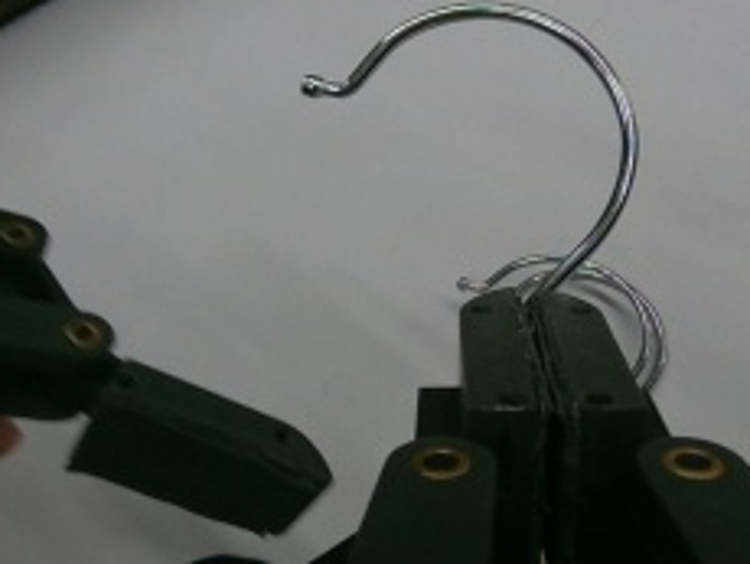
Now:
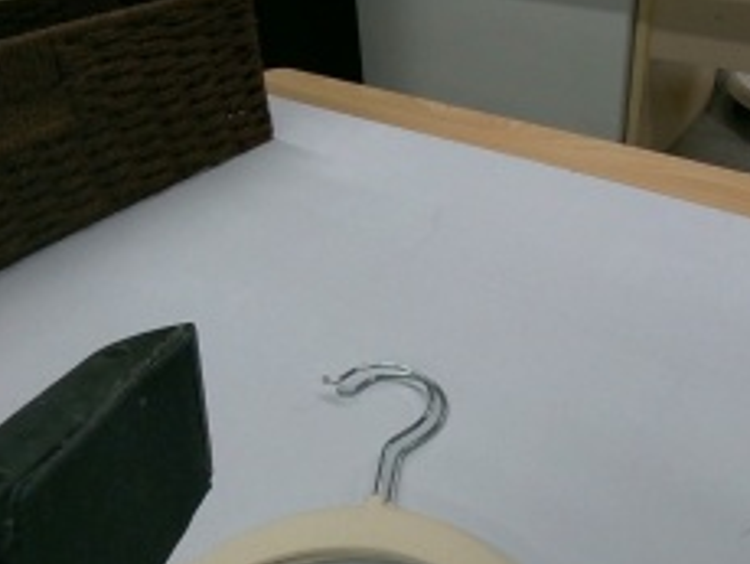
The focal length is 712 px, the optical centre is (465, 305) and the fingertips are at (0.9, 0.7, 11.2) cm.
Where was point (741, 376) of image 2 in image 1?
out of view
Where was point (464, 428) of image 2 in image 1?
[688, 379]
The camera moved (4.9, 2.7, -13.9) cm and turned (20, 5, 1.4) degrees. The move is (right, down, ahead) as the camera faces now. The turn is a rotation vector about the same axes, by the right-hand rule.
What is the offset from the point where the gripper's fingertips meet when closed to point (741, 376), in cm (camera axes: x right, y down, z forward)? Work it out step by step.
Same point in image 1: out of view, so can't triangulate
Estimated depth ≈ 32.7 cm
Right of the camera = (x − centre x) × depth ÷ focal length = (741 − 465) × 32.7 ÷ 712 = 12.7 cm
Down from the camera = (y − centre y) × depth ÷ focal length = (376 − 305) × 32.7 ÷ 712 = 3.3 cm
From the fingertips = (right, down, depth) − fingertips = (12.7, 3.3, 32.7) − (0.9, 0.7, 11.2) = (11.8, 2.6, 21.5) cm
Between the fingers? no
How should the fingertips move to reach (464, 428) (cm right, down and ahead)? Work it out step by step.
Same point in image 1: (688, 379)
Lens distortion: small
Without the rotation = (688, 379) rotated by (-20, -5, -1.4) degrees = (645, 640)
Parallax in y = 640 − 428 = 212 px
Pixels from centre = 640 − 305 = 335 px
Depth = (focal length × move down − pixels from centre × move ahead) ÷ parallax = (712 × 2.7 − 335 × (-13.9)) ÷ 212 = (1922.4 − (-4656.5)) ÷ 212 = 6578.9 ÷ 212 = 31.0 cm
Right of the camera = (x − centre x) × depth ÷ focal length = (464 − 465) × 31.0 ÷ 712 = 0.0 cm
Down from the camera = (y − centre y) × depth ÷ focal length = (428 − 305) × 31.0 ÷ 712 = 5.4 cm
From the fingertips = (right, down, depth) − fingertips = (0.0, 5.4, 31.0) − (0.9, 0.7, 11.2) = (-0.9, 4.7, 19.8) cm
Between the fingers? no
